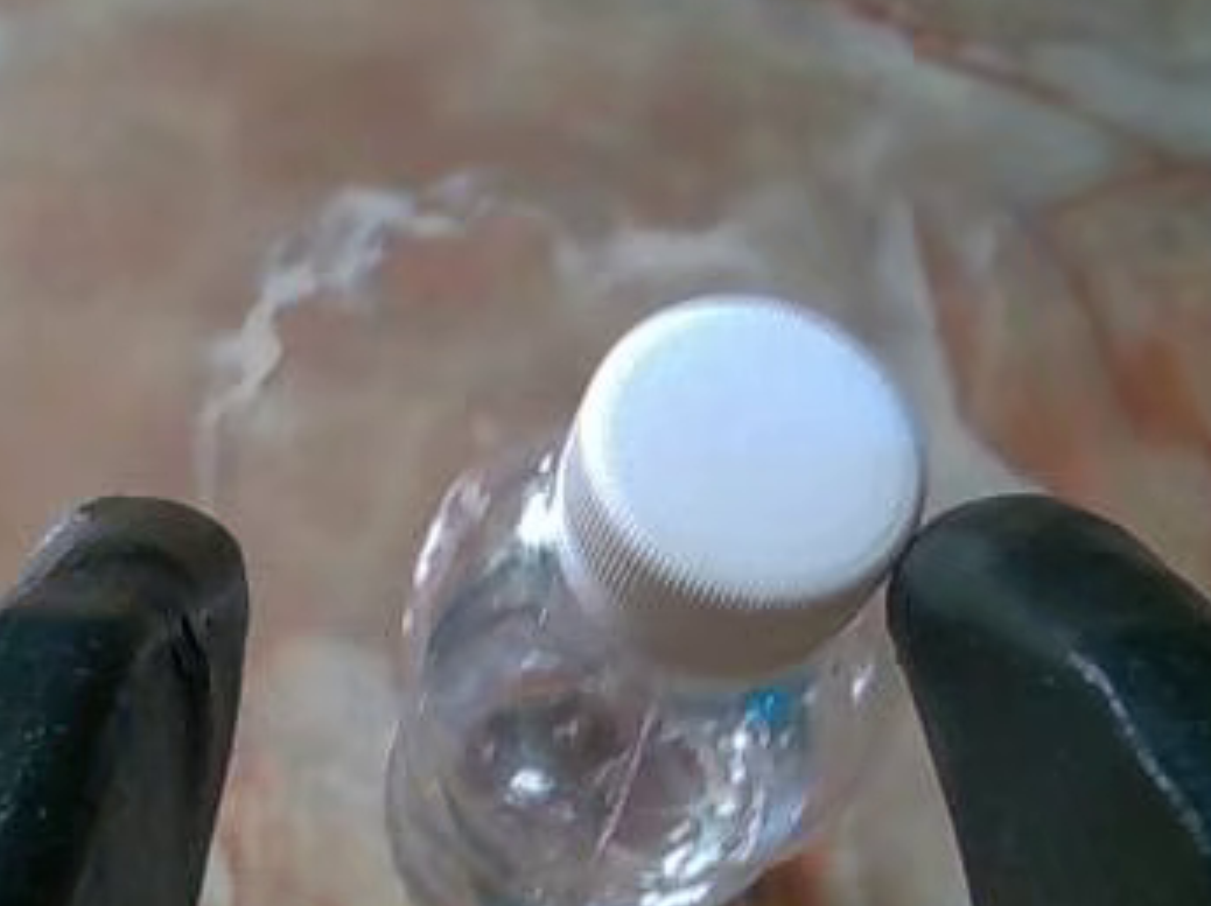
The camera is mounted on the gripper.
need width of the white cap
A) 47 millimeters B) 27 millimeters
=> B) 27 millimeters
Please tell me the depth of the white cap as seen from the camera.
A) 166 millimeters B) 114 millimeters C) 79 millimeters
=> B) 114 millimeters
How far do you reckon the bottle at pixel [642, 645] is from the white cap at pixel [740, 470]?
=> 17 millimeters
